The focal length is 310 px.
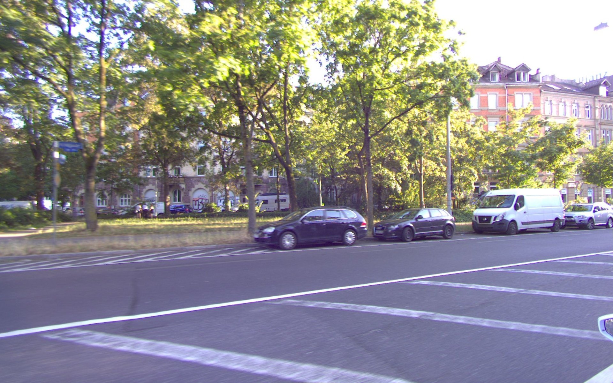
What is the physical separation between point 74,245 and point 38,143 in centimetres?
2628

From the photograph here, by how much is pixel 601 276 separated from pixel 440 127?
1566cm

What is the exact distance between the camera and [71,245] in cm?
1000

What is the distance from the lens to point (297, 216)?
438 inches

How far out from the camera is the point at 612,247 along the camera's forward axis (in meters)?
10.1

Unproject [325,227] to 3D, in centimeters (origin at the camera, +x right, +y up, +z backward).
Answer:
(60, -118, -1156)

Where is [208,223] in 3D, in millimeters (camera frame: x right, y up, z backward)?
(-5243, -1512, -16437)

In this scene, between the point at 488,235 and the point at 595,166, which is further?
the point at 595,166

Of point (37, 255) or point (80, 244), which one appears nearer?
point (37, 255)

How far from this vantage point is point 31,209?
2234 cm

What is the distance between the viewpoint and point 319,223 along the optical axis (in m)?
11.4

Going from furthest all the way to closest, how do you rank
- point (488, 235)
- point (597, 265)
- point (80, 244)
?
point (488, 235), point (80, 244), point (597, 265)

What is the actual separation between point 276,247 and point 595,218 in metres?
22.5

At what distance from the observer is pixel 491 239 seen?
12646mm

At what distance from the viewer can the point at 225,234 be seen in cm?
1238

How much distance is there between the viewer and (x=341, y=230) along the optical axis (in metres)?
12.1

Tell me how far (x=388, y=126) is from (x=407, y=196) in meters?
7.33

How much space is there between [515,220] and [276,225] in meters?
13.3

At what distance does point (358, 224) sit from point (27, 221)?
2211 centimetres

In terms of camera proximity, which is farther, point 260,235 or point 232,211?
point 232,211

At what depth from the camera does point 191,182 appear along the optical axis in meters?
43.9

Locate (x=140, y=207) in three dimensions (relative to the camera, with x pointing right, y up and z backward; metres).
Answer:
(-15.51, -1.20, -28.85)

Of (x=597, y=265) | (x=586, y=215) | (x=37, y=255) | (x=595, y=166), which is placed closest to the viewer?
(x=597, y=265)
